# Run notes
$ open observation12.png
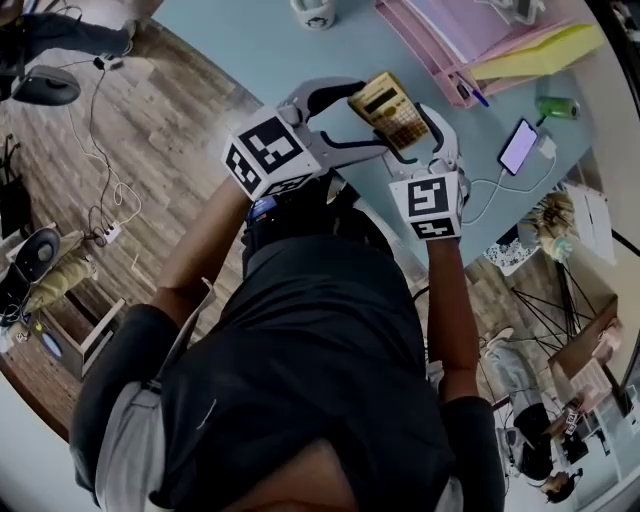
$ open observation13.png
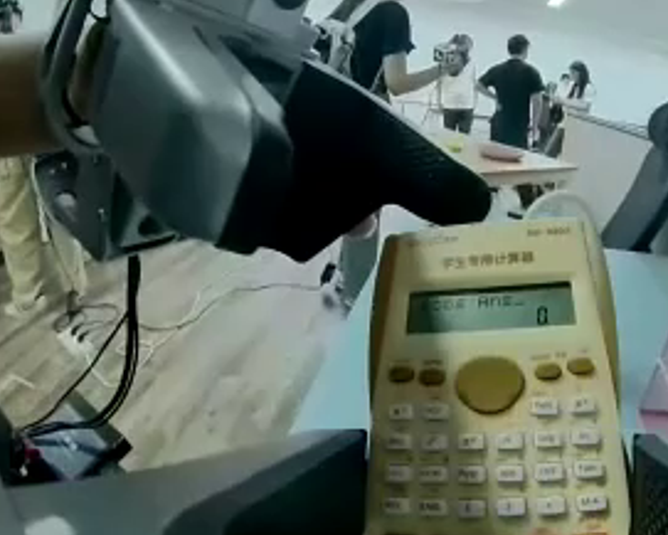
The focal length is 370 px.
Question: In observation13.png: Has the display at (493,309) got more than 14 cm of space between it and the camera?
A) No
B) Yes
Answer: A

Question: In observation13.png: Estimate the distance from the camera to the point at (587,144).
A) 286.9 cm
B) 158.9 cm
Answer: B

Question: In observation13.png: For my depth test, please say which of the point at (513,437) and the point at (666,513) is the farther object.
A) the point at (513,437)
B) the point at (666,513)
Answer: A

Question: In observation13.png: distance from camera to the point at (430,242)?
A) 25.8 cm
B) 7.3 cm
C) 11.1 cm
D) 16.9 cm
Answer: C

